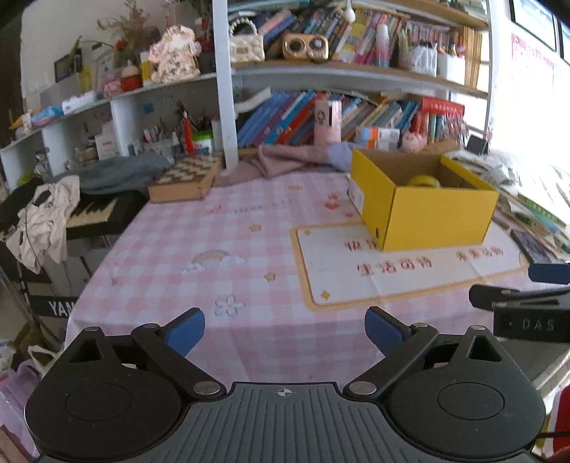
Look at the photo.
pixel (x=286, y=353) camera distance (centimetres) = 34
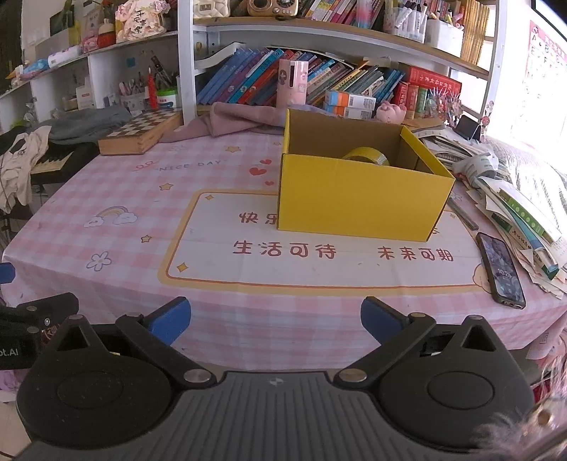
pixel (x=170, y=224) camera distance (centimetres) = 38
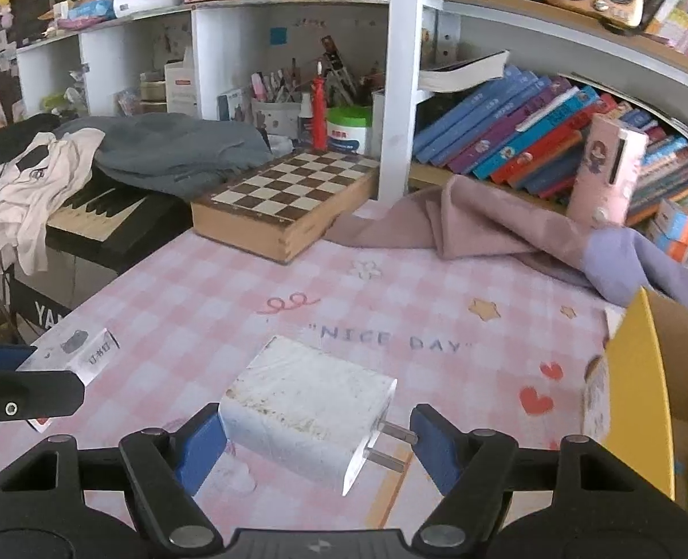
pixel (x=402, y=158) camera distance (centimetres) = 60
